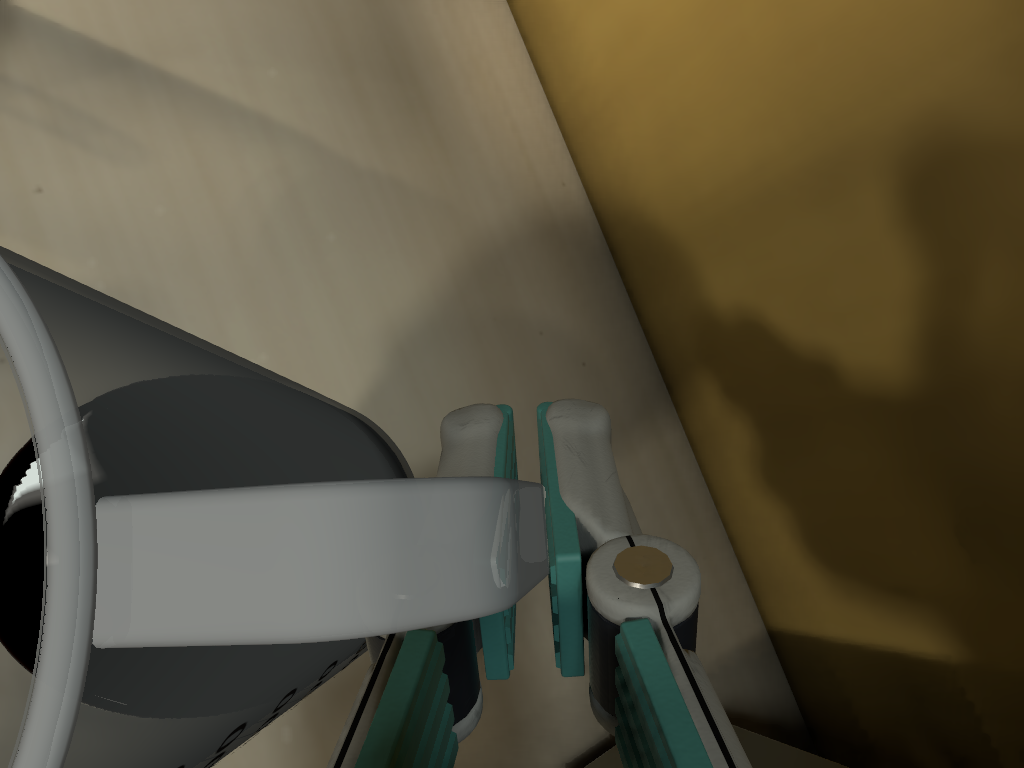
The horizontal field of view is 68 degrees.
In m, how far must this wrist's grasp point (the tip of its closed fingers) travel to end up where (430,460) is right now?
0.162

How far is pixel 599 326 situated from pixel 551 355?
2.8 cm

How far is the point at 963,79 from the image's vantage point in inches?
7.59

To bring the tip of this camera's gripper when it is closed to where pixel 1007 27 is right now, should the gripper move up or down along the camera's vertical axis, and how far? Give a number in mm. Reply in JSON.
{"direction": "up", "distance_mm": 106}

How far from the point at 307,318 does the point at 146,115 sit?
92mm

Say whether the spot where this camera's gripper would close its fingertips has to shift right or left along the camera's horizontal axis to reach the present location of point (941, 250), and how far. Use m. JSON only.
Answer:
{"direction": "right", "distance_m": 0.118}

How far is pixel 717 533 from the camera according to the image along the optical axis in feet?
1.115

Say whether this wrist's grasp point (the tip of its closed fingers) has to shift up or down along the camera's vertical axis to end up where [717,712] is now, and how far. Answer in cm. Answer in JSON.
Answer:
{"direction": "down", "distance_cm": 1.8}

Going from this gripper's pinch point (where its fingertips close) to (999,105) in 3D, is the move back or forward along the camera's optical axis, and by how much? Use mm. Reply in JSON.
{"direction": "forward", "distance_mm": 53}

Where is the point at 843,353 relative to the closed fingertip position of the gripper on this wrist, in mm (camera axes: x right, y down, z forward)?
(109, -31, 119)

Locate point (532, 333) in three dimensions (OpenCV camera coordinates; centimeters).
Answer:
(0.9, -2.1, 32.0)

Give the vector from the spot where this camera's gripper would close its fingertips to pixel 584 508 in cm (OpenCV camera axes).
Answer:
(0.8, -0.2, -2.4)

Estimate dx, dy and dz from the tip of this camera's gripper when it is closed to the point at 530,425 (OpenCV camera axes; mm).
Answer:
(5, -3, 178)

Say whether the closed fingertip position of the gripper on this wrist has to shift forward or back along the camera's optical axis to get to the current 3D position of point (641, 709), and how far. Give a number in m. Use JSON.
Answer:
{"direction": "back", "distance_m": 0.051}

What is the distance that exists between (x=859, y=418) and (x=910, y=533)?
0.042 m

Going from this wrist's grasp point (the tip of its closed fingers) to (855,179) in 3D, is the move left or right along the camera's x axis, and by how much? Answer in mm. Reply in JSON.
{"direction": "right", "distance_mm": 101}

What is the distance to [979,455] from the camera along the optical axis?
225 mm

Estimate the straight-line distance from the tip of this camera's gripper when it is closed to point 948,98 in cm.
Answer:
15.9

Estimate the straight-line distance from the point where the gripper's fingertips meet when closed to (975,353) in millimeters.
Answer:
155

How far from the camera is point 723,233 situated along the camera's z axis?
11.08 inches
